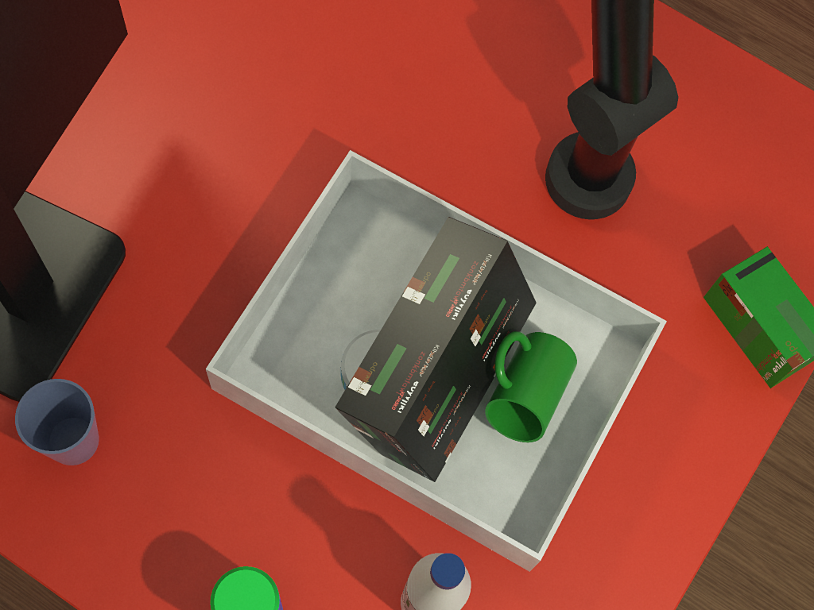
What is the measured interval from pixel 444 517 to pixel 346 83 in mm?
546

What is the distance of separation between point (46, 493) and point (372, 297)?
41.5 cm

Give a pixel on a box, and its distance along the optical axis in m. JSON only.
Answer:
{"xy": [765, 315], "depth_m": 1.414}

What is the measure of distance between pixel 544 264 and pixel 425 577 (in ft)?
1.327

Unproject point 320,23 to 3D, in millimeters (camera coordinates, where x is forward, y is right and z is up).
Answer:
(1597, -107, 349)

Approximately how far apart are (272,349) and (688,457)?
479mm

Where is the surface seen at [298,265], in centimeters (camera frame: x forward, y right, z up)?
(148.2, -12.5, 4.5)

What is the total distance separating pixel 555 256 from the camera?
150.8 cm

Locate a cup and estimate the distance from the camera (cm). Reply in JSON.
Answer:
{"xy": [58, 421], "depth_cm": 139.8}

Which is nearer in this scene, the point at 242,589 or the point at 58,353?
the point at 242,589

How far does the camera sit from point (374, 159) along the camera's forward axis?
153.7 cm

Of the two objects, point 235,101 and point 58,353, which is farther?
point 235,101

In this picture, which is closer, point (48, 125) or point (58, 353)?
point (48, 125)

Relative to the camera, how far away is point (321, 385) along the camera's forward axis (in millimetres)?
1434

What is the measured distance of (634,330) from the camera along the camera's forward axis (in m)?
1.459

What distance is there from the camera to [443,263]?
4.273 ft

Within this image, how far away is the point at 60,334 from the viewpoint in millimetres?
1430

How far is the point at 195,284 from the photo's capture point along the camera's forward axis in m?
1.470

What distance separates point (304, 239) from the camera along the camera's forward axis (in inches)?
56.97
